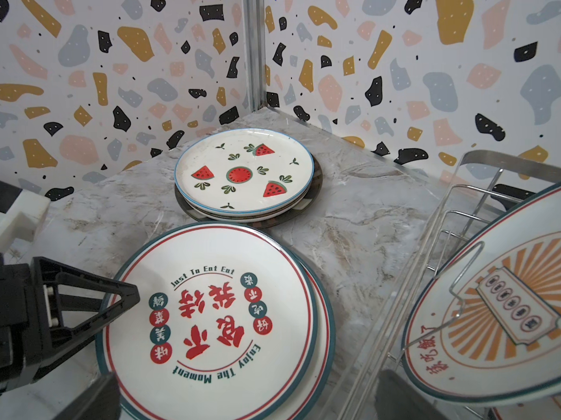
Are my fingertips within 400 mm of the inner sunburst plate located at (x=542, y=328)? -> Yes
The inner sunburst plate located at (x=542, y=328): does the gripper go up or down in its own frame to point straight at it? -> Down
